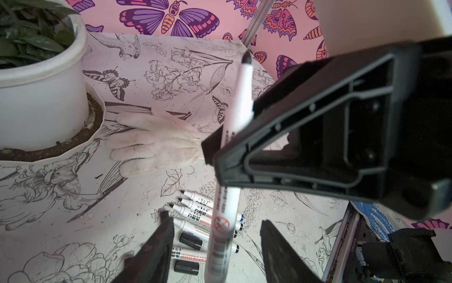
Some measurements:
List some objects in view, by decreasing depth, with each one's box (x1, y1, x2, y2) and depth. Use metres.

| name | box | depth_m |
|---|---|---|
| white glove | [106, 108, 206, 178] | 0.315 |
| black marker cap | [179, 233, 202, 250] | 0.247 |
| black marker cap | [174, 260, 199, 275] | 0.230 |

